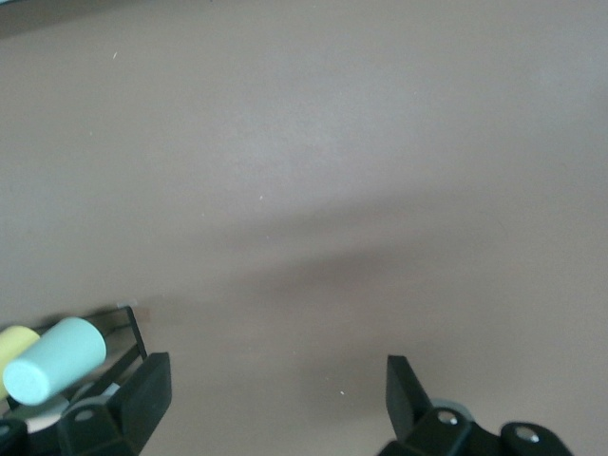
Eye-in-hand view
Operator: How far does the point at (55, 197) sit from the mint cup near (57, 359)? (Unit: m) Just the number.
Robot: 0.239
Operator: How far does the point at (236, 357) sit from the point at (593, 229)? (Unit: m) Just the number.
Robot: 0.563
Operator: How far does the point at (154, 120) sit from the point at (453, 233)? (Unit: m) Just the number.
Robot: 0.455
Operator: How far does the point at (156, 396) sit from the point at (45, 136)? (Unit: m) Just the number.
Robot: 0.529
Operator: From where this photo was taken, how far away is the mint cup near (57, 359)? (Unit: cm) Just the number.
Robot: 41.7
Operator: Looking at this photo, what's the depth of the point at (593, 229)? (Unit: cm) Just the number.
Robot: 53.0
